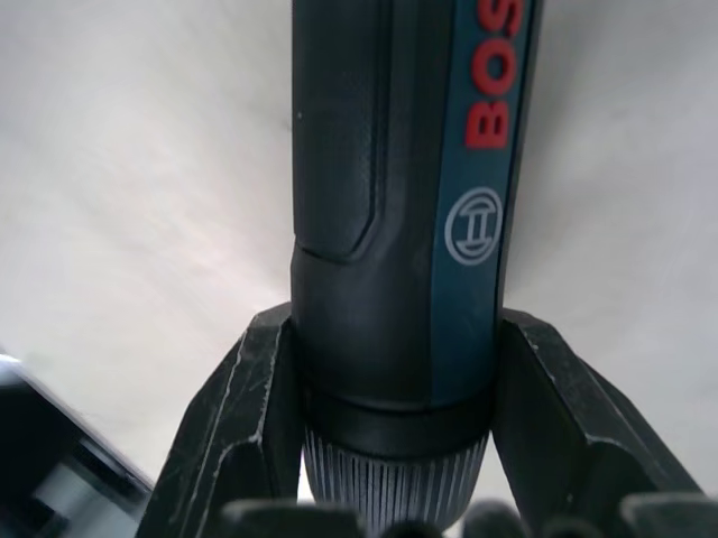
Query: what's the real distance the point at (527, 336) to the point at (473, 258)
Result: 0.020 meters.
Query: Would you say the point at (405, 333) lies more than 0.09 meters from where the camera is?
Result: No.
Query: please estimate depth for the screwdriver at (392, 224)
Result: 0.060 meters.
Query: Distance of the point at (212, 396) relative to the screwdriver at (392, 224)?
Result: 0.036 meters.
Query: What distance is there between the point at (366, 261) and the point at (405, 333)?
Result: 0.012 meters.
